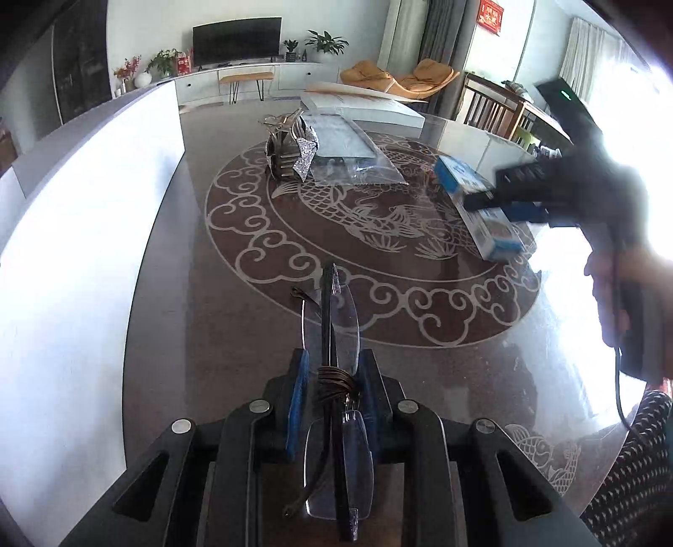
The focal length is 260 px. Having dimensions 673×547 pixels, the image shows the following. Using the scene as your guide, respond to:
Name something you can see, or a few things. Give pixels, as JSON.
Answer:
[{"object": "folded glasses", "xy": [337, 379]}]

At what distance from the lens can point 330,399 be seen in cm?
11.0

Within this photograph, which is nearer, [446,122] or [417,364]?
[417,364]

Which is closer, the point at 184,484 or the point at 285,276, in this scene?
the point at 184,484

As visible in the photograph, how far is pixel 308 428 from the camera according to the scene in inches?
4.54

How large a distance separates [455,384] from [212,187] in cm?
25.7

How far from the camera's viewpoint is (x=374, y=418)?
0.077 meters

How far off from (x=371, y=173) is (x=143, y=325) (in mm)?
244

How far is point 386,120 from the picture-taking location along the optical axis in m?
0.381

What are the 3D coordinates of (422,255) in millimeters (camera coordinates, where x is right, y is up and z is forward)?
(73, 30, 193)

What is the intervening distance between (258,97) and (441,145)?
2526 millimetres

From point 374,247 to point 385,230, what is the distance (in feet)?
0.079

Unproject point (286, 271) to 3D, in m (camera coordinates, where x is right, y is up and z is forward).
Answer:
(-0.028, 0.015, 0.168)

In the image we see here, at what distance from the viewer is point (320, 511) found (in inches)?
3.58

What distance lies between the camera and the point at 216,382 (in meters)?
0.123

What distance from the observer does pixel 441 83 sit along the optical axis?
1.464 m

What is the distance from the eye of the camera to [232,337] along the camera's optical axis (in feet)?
0.454

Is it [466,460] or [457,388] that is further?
[457,388]
